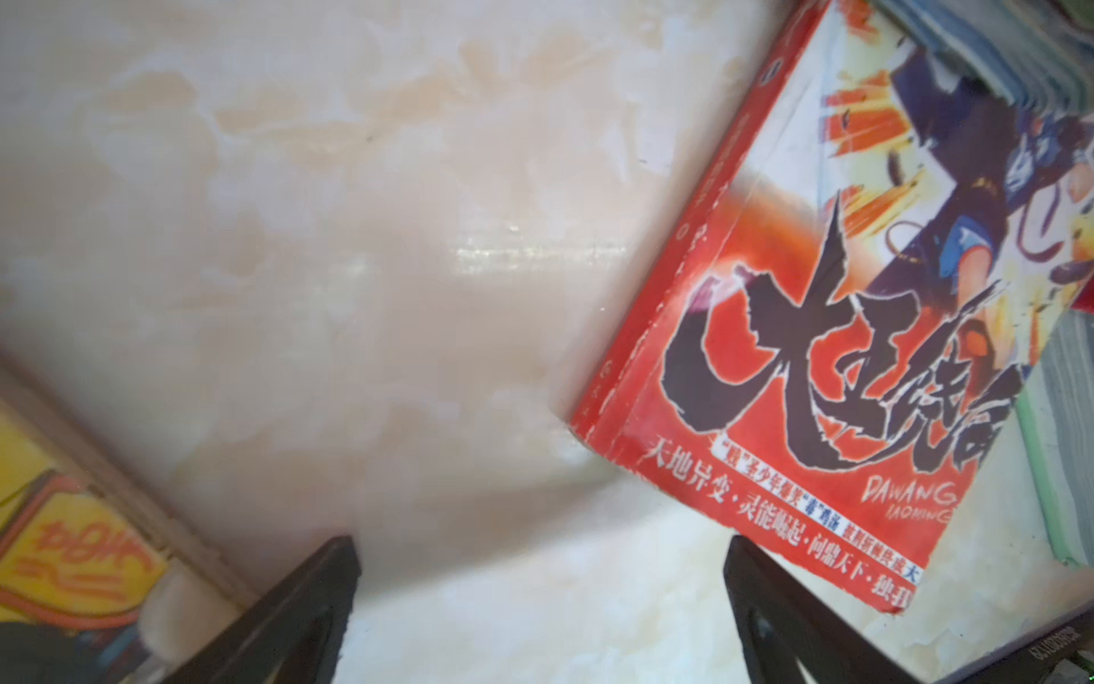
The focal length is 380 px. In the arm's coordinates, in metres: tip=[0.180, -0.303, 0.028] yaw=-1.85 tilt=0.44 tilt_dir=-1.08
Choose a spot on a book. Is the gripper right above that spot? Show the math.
Book: at (875, 262)
Spot straight below the gripper: (523, 514)
Offset right in the image ≈ 0.107 m
Offset up in the image ≈ 0.066 m
Image right, in the arm's axes = (cos(yaw), sin(yaw)) = (cos(-1.85), sin(-1.85)) = (-0.276, -0.961)
Image up, in the arm's axes = (-sin(yaw), cos(yaw)) = (0.961, -0.276)
Move = offset right × image right + offset up × image up = 0.107 × (-0.276, -0.961) + 0.066 × (0.961, -0.276) = (0.034, -0.121) m
Target = tip + move = (0.180, -0.303) + (0.034, -0.121) = (0.214, -0.424) m
Length of the move = √(0.034² + (-0.121)²) = 0.126 m
Lined up (within 0.02 m)? 0.126 ≥ 0.02, so no
